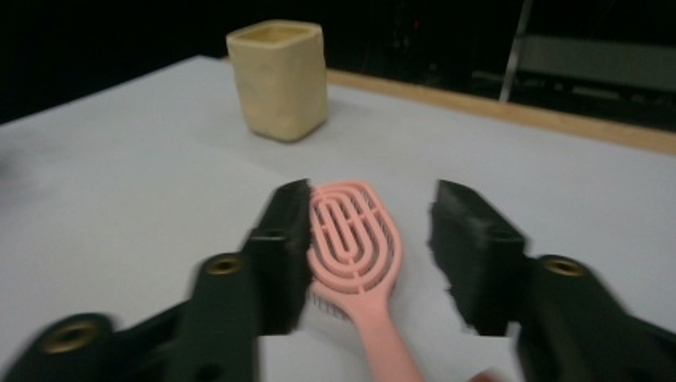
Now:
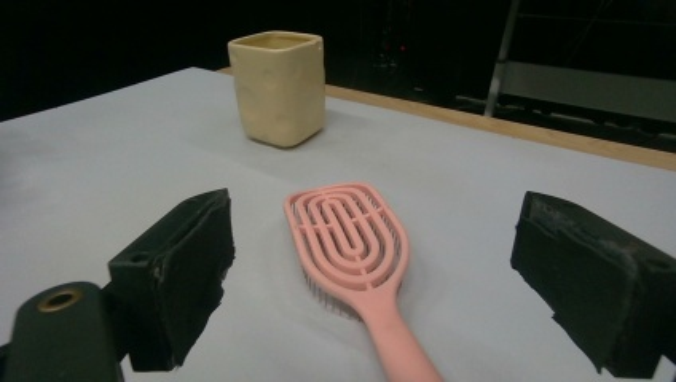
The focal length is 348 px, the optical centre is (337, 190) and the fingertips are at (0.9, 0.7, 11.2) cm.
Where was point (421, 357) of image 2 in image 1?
[406, 358]
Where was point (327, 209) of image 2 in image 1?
[324, 210]
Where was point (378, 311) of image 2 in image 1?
[369, 314]
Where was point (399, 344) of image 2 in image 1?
[387, 349]
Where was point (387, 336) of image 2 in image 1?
[374, 339]
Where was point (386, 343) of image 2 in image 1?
[373, 346]
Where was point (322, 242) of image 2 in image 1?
[317, 245]
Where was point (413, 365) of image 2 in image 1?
[396, 367]
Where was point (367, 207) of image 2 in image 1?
[363, 208]
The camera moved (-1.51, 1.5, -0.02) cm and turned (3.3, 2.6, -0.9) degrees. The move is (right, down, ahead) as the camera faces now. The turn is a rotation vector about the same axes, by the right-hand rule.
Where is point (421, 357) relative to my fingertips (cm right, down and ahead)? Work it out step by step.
Same point in image 1: (406, 358)
Lens distortion: small
With the camera's turn undone = (406, 358) rotated by (-3.3, -2.6, 0.9) degrees = (389, 383)
Shift in x = 389 − 421 = -32 px
Pixels from centre = 389 − 337 = 52 px
Depth = (focal length × move right − pixels from centre × move ahead) / shift = (348 × (-1.51) − 52 × (-0.02)) / (-32) = (-525.48 − (-1.04)) / (-32) = -524.44 / (-32) = 16.4 cm
Right of the camera = (x − centre x) × depth / focal length = (421 − 337) × 16.4 / 348 = 4.0 cm
Down from the camera = (y − centre y) × depth / focal length = (357 − 190) × 16.4 / 348 = 7.9 cm
Offset = (right, down, depth) − fingertips = (4.0, 7.9, 16.4) − (0.9, 0.7, 11.2) = (3.1, 7.2, 5.2) cm
Between the fingers? no
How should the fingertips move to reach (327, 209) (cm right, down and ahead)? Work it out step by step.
Same point in image 1: (324, 210)
Lens distortion: small
With the camera's turn undone = (324, 210) rotated by (-3.3, -2.6, 0.9) degrees = (308, 230)
Shift in y = 230 − 209 = 21 px
Pixels from centre = 230 − 190 = 40 px
Depth = (focal length × move down − pixels from centre × move ahead) / shift = (348 × 1.5 − 40 × (-0.02)) / 21 = (522 − (-0.8)) / 21 = 522.8 / 21 = 24.9 cm
Right of the camera = (x − centre x) × depth / focal length = (327 − 337) × 24.9 / 348 = -0.7 cm
Down from the camera = (y − centre y) × depth / focal length = (209 − 190) × 24.9 / 348 = 1.4 cm
Offset = (right, down, depth) − fingertips = (-0.7, 1.4, 24.9) − (0.9, 0.7, 11.2) = (-1.6, 0.7, 13.7) cm
Between the fingers? no
